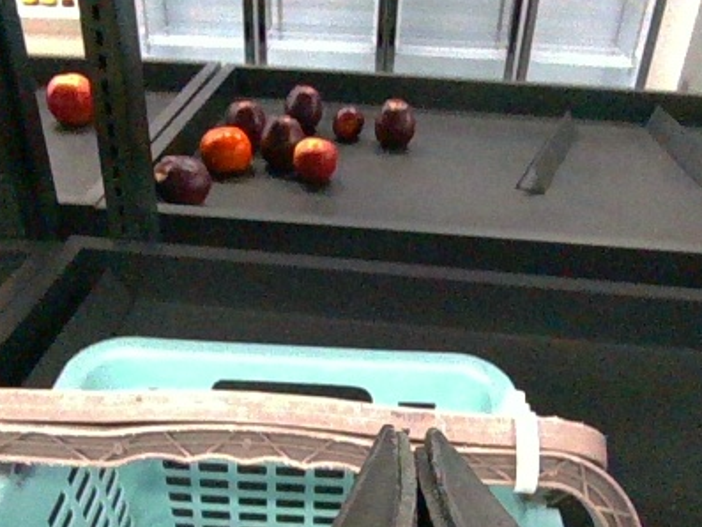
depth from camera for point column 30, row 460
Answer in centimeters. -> 24.0 cm
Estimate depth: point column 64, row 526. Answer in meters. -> 0.382 m
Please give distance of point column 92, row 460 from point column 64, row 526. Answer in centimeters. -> 17.7 cm
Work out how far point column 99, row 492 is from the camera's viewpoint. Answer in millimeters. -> 430 mm
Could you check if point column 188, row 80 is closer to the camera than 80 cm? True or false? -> False
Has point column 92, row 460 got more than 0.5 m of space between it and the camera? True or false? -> False
